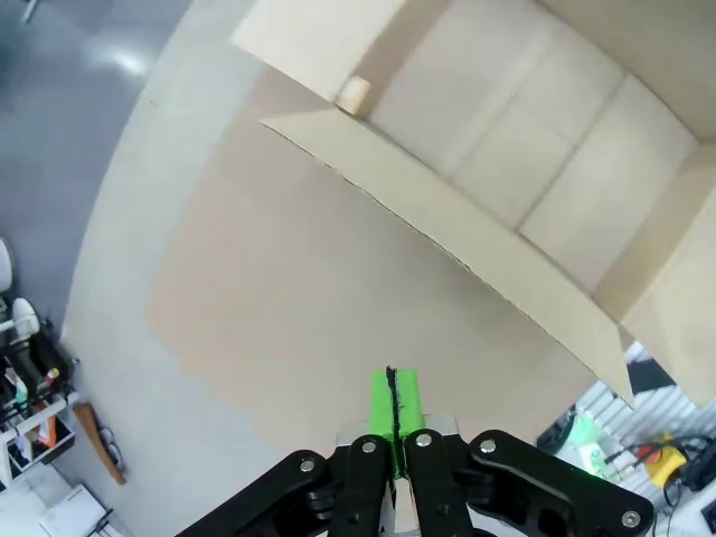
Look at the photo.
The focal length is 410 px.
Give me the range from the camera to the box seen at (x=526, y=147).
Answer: 0.412m
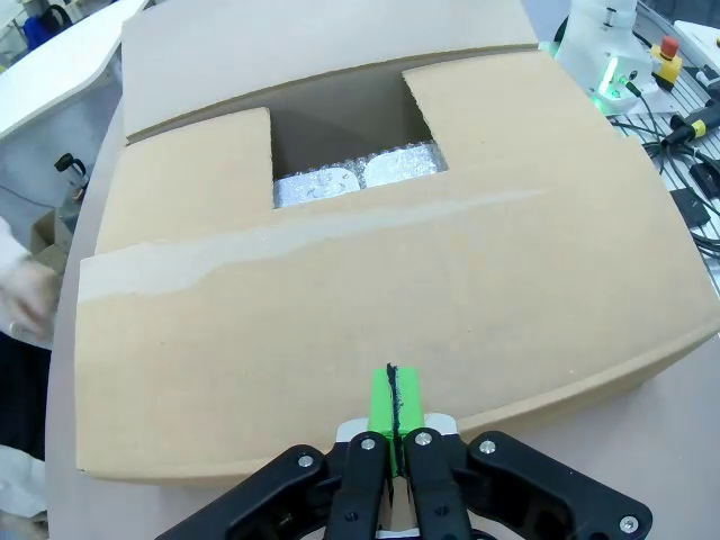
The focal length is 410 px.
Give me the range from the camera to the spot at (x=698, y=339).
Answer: 0.151m
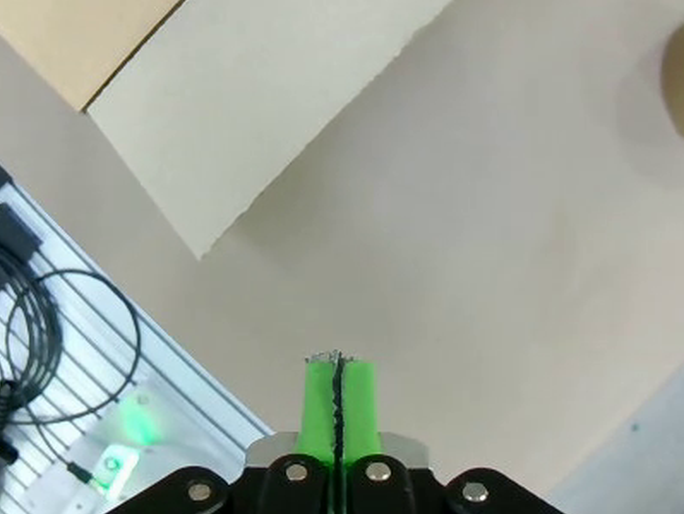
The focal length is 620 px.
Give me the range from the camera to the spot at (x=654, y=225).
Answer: 0.461m
